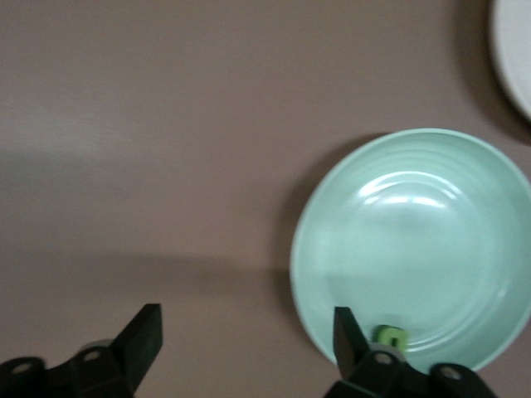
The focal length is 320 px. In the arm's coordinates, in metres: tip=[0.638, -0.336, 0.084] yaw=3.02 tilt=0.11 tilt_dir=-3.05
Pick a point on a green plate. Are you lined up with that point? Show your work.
Green plate: at (413, 232)
Where the gripper would land: (243, 275)
Error right in the picture ≈ 0.135 m
Error up in the picture ≈ 0.030 m
Picture right, in the arm's axes = (cos(yaw), sin(yaw)) = (cos(3.02), sin(3.02)) = (-0.993, 0.121)
Picture up, in the arm's axes = (-sin(yaw), cos(yaw)) = (-0.121, -0.993)
Move = error right * picture right + error up * picture up = 0.135 * (-0.993, 0.121) + 0.030 * (-0.121, -0.993) = (-0.138, -0.013) m
New position = tip + move = (0.638, -0.336) + (-0.138, -0.013) = (0.500, -0.349) m
Distance to move = sqrt((-0.138)^2 + (-0.013)^2) = 0.139 m
Lined up (within 0.02 m)? 0.139 >= 0.02, so no
